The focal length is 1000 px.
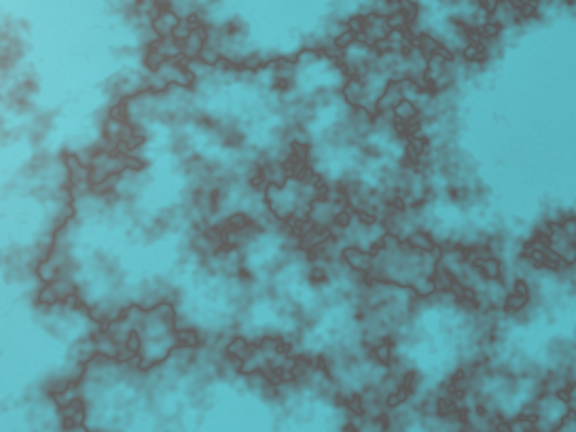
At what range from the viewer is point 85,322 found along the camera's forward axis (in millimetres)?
213

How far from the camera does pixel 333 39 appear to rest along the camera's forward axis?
0.726 ft

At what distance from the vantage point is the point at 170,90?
0.221 m

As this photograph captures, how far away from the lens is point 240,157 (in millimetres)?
217

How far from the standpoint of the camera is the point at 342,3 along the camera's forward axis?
0.730 ft
